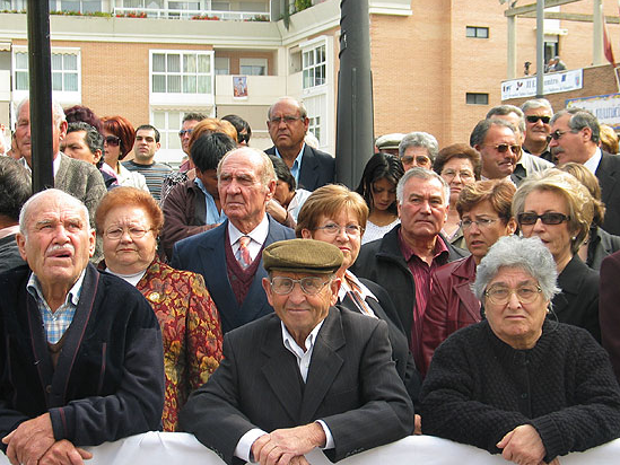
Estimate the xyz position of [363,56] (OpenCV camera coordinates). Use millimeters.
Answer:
(356, -1176, 5700)

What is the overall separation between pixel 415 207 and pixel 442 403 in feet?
5.42

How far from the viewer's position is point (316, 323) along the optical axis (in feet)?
11.2

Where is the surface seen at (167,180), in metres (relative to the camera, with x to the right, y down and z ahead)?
(-1.06, -0.39, 6.34)

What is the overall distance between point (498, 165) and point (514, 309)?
330cm

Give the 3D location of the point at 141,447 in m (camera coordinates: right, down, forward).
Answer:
(-0.67, 0.86, 3.39)

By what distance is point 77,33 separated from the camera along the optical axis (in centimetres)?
4372

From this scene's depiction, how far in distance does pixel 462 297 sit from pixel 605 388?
3.79ft

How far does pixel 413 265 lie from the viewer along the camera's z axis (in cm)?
481

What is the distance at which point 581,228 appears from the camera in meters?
4.21

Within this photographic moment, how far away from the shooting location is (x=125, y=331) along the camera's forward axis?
341 centimetres

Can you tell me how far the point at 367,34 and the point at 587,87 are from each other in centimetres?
2702

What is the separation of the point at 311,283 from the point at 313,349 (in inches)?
10.7

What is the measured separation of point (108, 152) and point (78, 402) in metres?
4.58

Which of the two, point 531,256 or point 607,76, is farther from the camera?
point 607,76

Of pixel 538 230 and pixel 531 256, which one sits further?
pixel 538 230

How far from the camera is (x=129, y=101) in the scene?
148ft

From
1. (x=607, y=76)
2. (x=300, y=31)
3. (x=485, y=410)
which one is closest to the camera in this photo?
(x=485, y=410)

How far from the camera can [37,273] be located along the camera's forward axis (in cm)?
347

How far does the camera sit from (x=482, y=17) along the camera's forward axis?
132 feet

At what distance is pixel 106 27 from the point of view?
43.9 meters

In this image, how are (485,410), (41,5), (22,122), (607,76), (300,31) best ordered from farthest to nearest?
(300,31)
(607,76)
(22,122)
(41,5)
(485,410)
